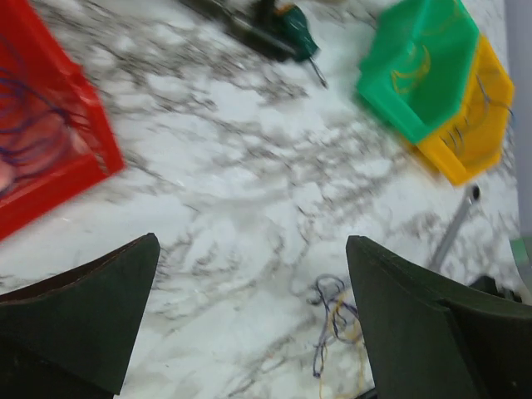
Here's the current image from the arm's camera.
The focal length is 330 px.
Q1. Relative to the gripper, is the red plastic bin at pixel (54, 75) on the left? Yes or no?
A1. Yes

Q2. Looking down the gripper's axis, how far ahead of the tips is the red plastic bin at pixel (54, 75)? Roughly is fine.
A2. 11 cm

